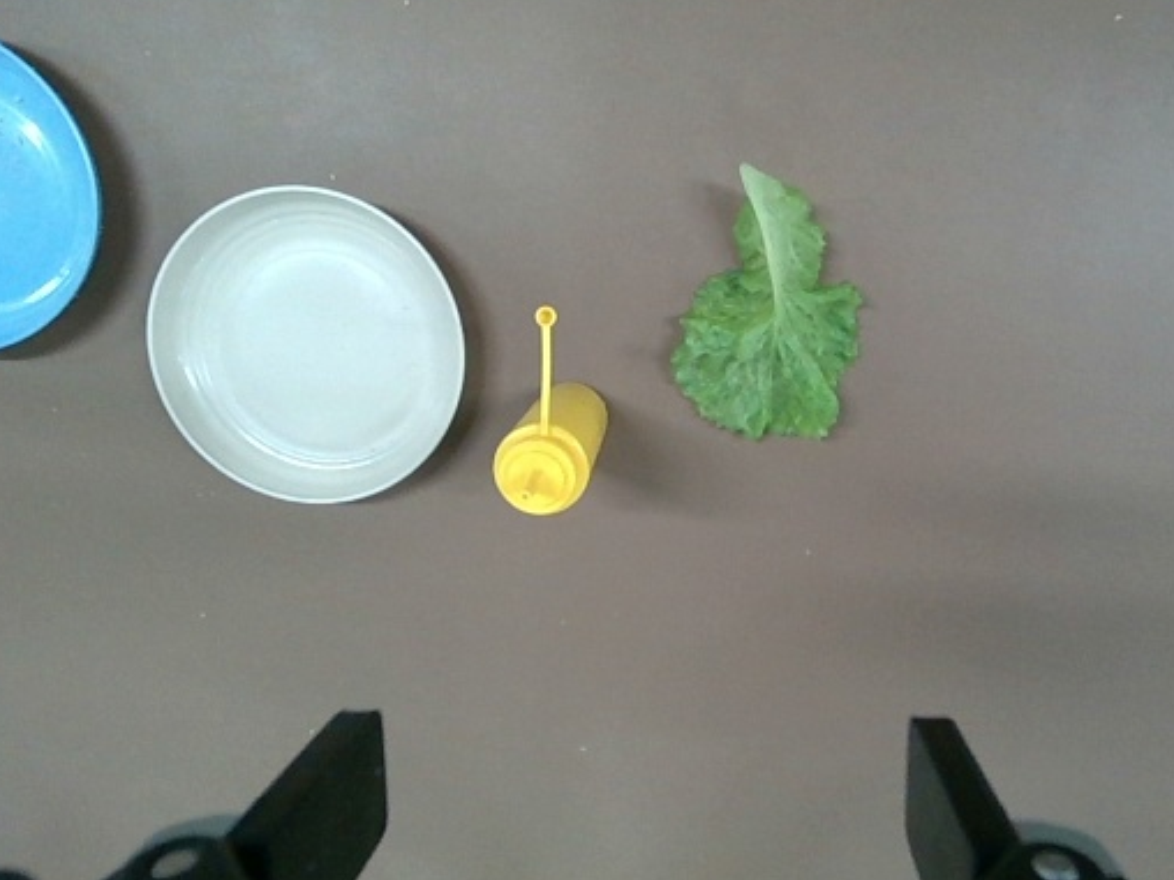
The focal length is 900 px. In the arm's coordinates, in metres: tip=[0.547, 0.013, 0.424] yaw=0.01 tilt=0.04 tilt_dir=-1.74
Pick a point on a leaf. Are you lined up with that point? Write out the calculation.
Leaf: at (770, 338)
Spot straight below the gripper: (694, 402)
Offset right in the image ≈ 0.048 m
Offset up in the image ≈ 0.043 m
Image right, in the arm's axes = (cos(yaw), sin(yaw)) = (cos(0.01), sin(0.01)) = (1.000, 0.010)
Image up, in the arm's axes = (-sin(yaw), cos(yaw)) = (-0.010, 1.000)
Move = offset right × image right + offset up × image up = 0.048 × (1.000, 0.010) + 0.043 × (-0.010, 1.000) = (0.048, 0.043) m
Goal = tip + move = (0.547, 0.013) + (0.048, 0.043) = (0.595, 0.056) m
Length of the move = √(0.048² + 0.043²) = 0.064 m
Lined up (within 0.02 m)? 0.064 ≥ 0.02, so no
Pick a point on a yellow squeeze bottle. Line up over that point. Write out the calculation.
Yellow squeeze bottle: at (546, 456)
Spot straight below the gripper: (694, 402)
Offset right in the image ≈ -0.070 m
Offset up in the image ≈ -0.004 m
Image right, in the arm's axes = (cos(yaw), sin(yaw)) = (cos(0.01), sin(0.01)) = (1.000, 0.010)
Image up, in the arm's axes = (-sin(yaw), cos(yaw)) = (-0.010, 1.000)
Move = offset right × image right + offset up × image up = -0.070 × (1.000, 0.010) + (-0.004) × (-0.010, 1.000) = (-0.070, -0.005) m
Goal = tip + move = (0.547, 0.013) + (-0.070, -0.005) = (0.477, 0.008) m
Length of the move = √((-0.070)² + (-0.005)²) = 0.070 m
Lined up before the move (within 0.02 m)? 0.070 ≥ 0.02, so no
